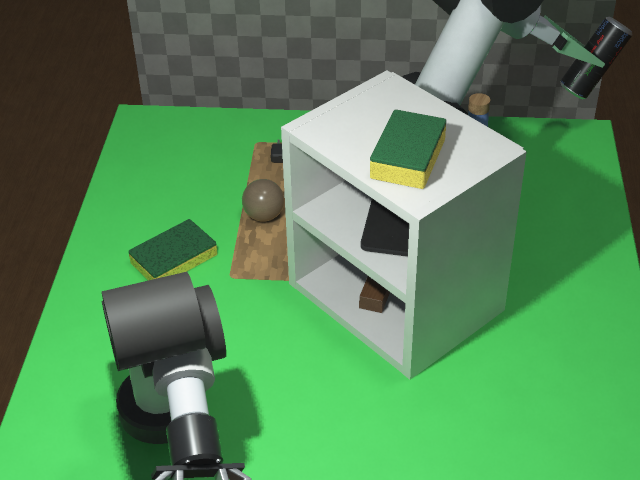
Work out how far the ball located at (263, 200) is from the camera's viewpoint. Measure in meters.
1.68
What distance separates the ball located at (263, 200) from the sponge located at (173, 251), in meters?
0.16
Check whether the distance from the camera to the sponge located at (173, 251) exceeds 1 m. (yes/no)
Yes
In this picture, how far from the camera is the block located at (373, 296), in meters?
1.54
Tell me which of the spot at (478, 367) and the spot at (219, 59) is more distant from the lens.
spot at (219, 59)
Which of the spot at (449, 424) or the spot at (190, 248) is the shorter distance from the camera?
spot at (449, 424)
